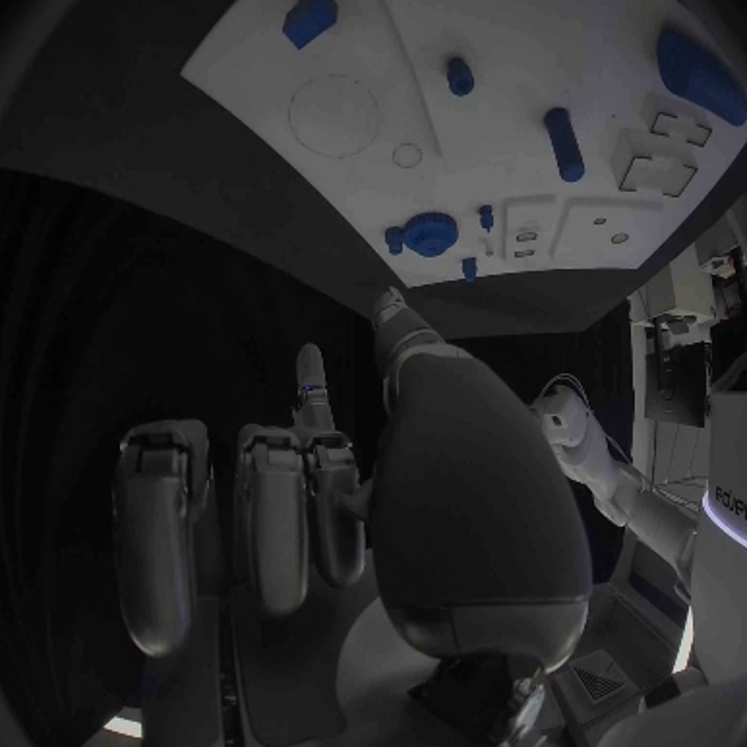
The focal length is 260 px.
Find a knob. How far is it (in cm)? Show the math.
Position in the image: (424, 235)
Endpoints: (430, 213), (430, 256)
Size in the image = 256 − 213 = 43 px
Real size ≈ 4.1 cm
Depth = focal length × real size / size in the image = 260 × 4.1 / 43 = 24.8 cm
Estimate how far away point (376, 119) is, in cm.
13.5
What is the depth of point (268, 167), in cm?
17.3
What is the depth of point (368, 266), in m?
0.356
